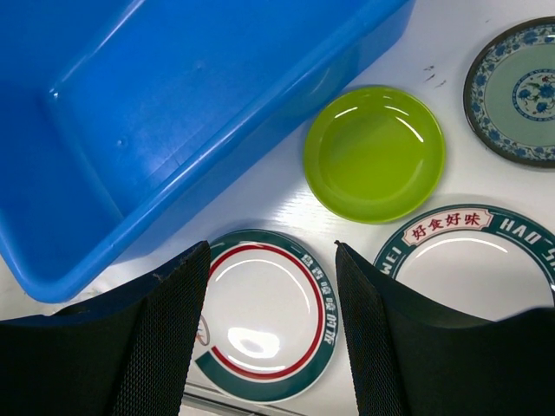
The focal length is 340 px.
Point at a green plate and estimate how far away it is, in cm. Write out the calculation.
Pixel: (375, 147)
Edges: (304, 155), (444, 155)
Size in the image = 444 - 304 = 140 px
Real size: about 14.9 cm
Depth = focal length * real size / size in the image = 340 * 14.9 / 140 = 36.2 cm
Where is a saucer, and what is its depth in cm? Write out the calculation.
Pixel: (509, 87)
Edges: (509, 29), (509, 159)
Size in the image = 159 - 29 = 130 px
Real size: about 13.2 cm
Depth = focal length * real size / size in the image = 340 * 13.2 / 130 = 34.5 cm
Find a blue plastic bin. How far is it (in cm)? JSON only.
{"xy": [140, 104], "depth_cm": 47.5}
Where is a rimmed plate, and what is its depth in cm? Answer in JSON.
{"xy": [266, 337], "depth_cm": 40.5}
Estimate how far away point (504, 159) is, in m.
0.345
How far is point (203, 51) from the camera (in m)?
0.451
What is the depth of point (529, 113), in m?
0.340
